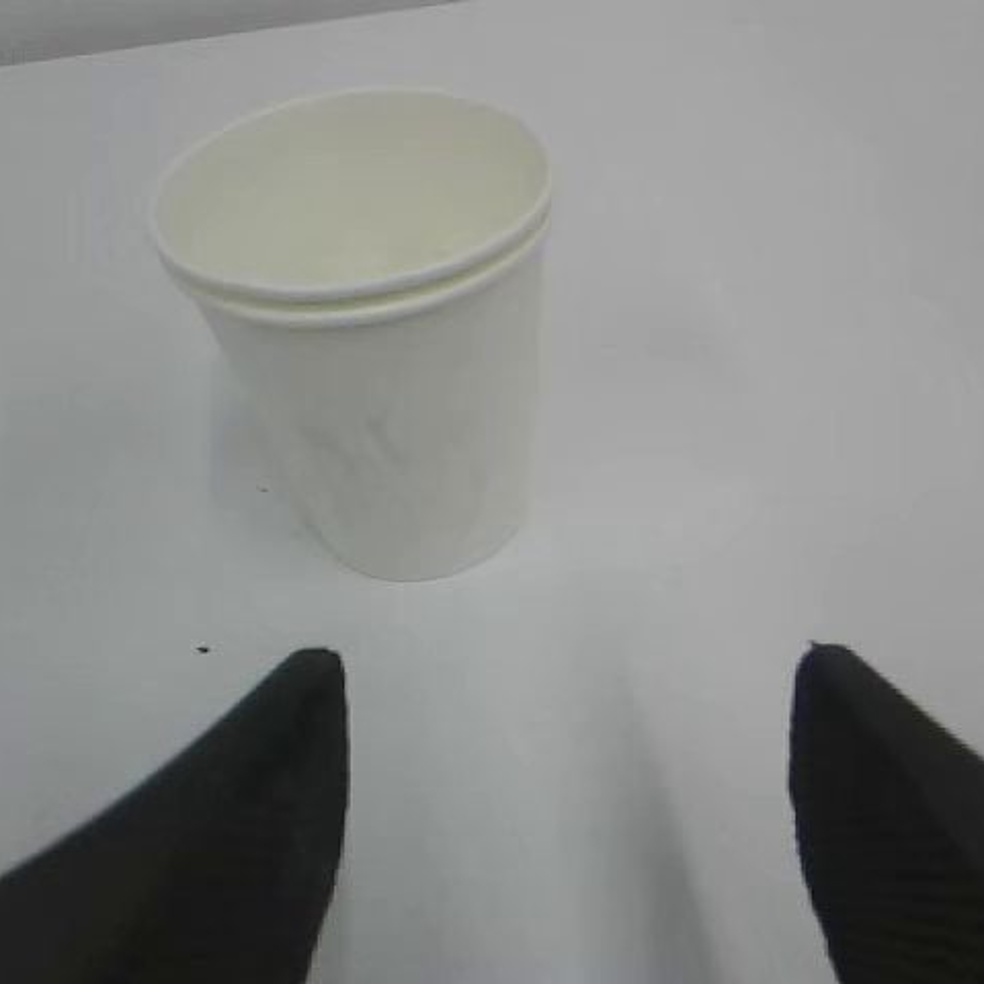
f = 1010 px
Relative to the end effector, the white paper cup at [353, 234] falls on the left.
